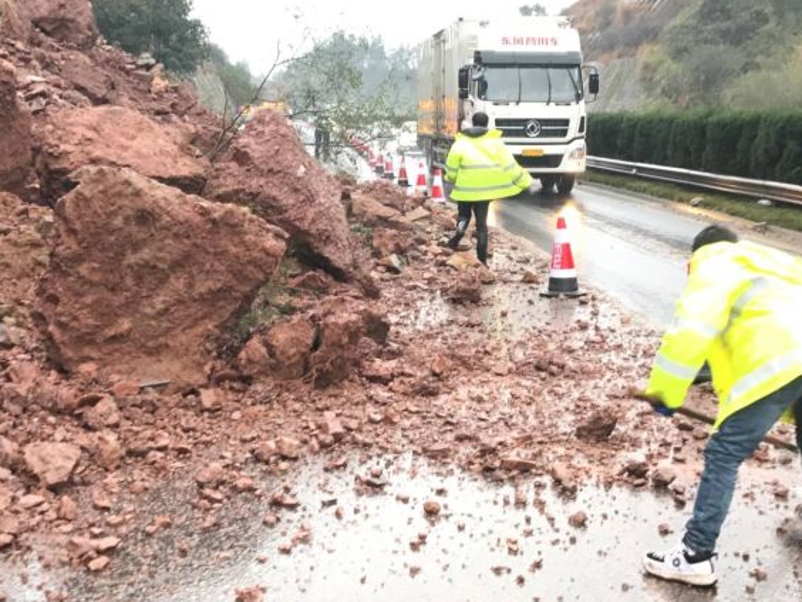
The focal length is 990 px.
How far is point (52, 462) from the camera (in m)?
4.770
